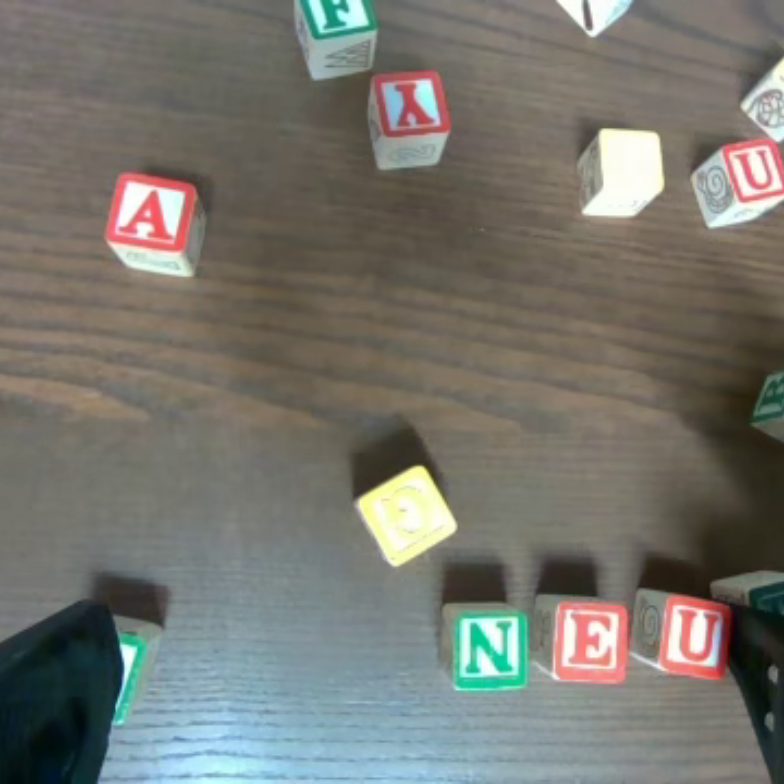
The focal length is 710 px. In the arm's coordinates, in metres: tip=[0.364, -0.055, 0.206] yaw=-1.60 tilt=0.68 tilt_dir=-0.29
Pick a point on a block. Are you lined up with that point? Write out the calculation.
Block: at (403, 510)
Spot straight below the gripper: (346, 566)
Error right in the image ≈ 0.019 m
Error up in the image ≈ 0.024 m
Image right, in the arm's axes = (cos(yaw), sin(yaw)) = (cos(-1.60), sin(-1.60)) = (-0.029, -1.000)
Image up, in the arm's axes = (-sin(yaw), cos(yaw)) = (1.000, -0.029)
Move = error right × image right + error up × image up = 0.019 × (-0.029, -1.000) + 0.024 × (1.000, -0.029) = (0.023, -0.020) m
Target = tip + move = (0.364, -0.055) + (0.023, -0.020) = (0.387, -0.075) m
Length of the move = √(0.023² + (-0.020)²) = 0.030 m
Lined up (within 0.02 m)? 0.030 ≥ 0.02, so no
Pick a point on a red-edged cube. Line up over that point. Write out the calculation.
Red-edged cube: at (578, 650)
Spot straight below the gripper: (346, 566)
Error right in the image ≈ 0.091 m
Error up in the image ≈ -0.030 m
Image right, in the arm's axes = (cos(yaw), sin(yaw)) = (cos(-1.60), sin(-1.60)) = (-0.029, -1.000)
Image up, in the arm's axes = (-sin(yaw), cos(yaw)) = (1.000, -0.029)
Move = error right × image right + error up × image up = 0.091 × (-0.029, -1.000) + (-0.030) × (1.000, -0.029) = (-0.033, -0.090) m
Target = tip + move = (0.364, -0.055) + (-0.033, -0.090) = (0.331, -0.145) m
Length of the move = √((-0.033)² + (-0.090)²) = 0.096 m
Lined up to begin with (within 0.02 m)? 0.096 ≥ 0.02, so no
